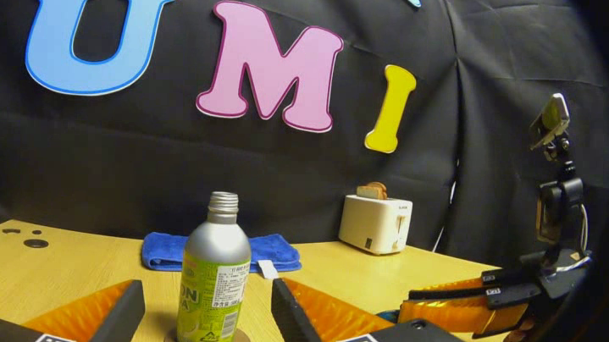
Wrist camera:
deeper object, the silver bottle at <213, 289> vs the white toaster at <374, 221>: the white toaster
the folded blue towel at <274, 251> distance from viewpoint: 57.9 cm
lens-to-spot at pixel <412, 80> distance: 84.1 cm
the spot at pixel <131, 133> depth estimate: 47.4 cm
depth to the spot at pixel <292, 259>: 56.3 cm
